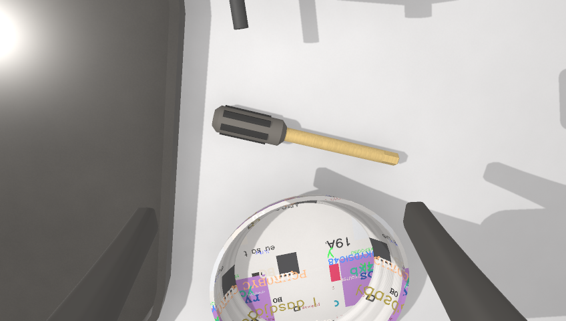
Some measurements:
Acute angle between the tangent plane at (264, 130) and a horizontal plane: 8 degrees
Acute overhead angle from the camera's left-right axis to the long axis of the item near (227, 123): 14 degrees
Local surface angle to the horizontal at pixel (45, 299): 0 degrees
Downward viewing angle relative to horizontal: 74 degrees
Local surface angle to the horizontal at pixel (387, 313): 73 degrees
